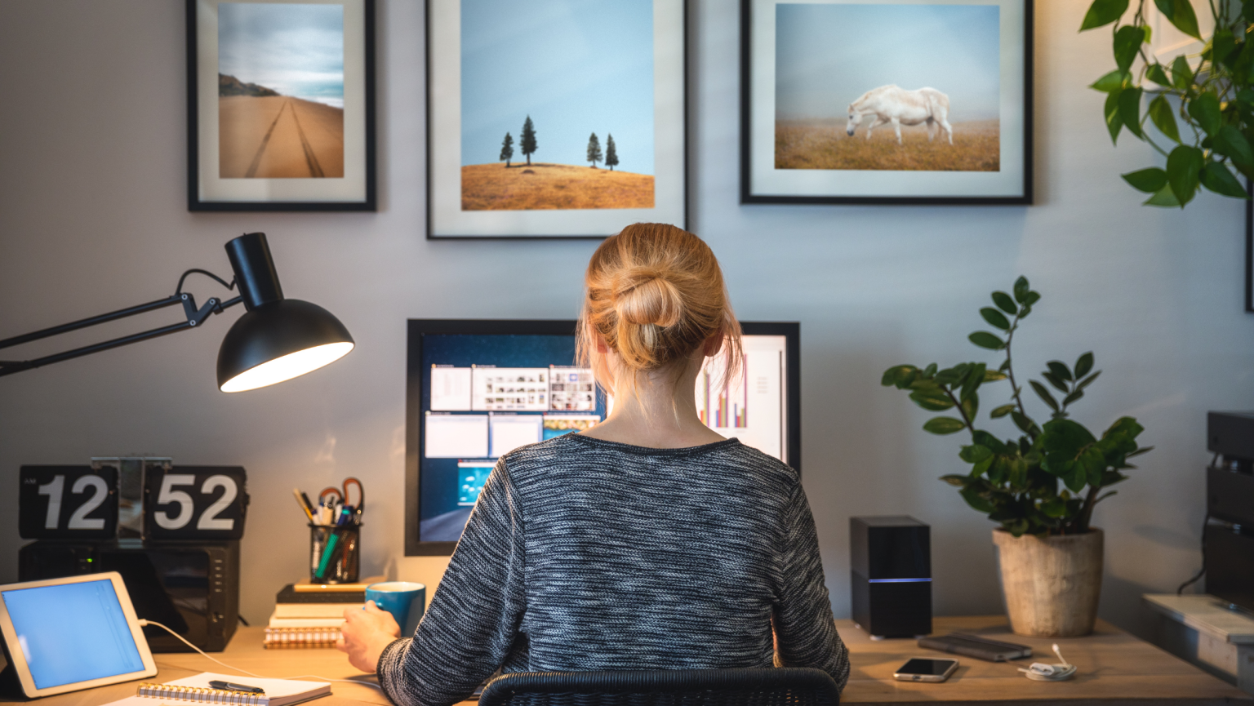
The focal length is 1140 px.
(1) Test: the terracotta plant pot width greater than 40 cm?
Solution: no
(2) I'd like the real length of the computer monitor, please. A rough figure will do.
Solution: 66 cm
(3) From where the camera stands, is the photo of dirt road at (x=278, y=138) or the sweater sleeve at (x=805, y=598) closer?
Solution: the sweater sleeve
